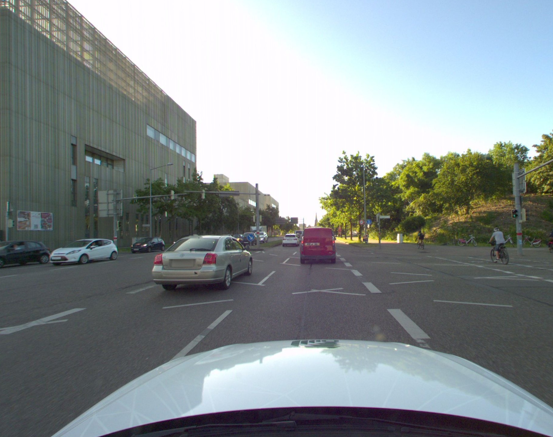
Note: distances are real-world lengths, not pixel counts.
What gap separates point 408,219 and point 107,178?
137 ft

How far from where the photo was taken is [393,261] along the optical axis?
14.2 metres

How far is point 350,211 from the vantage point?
4074 centimetres

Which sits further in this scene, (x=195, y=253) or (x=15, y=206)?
(x=15, y=206)

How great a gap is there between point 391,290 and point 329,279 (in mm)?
2478

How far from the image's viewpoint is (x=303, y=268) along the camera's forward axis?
12.1 m

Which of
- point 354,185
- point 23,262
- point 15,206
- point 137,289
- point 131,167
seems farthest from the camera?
point 131,167

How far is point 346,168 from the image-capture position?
37.4 metres

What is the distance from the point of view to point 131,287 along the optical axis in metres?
8.69

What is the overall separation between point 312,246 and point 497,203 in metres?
33.1

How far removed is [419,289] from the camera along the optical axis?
22.4 ft

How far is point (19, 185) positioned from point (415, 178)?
5011cm

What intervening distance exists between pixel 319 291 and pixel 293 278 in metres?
2.34

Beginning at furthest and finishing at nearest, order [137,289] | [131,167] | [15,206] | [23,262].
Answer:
[131,167]
[15,206]
[23,262]
[137,289]

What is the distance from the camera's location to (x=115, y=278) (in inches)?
425

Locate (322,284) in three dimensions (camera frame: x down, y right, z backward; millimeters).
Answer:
(1869, 1388, -8295)

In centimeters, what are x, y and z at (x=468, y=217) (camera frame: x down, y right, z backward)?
(-13, 2364, -3317)

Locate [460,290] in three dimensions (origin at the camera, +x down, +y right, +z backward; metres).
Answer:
(1.71, 4.47, -6.54)

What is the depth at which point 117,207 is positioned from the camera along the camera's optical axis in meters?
30.9

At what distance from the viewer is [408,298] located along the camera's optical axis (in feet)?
19.7

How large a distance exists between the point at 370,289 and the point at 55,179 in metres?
36.7

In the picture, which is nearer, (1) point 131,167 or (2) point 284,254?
(2) point 284,254

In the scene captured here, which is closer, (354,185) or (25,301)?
(25,301)
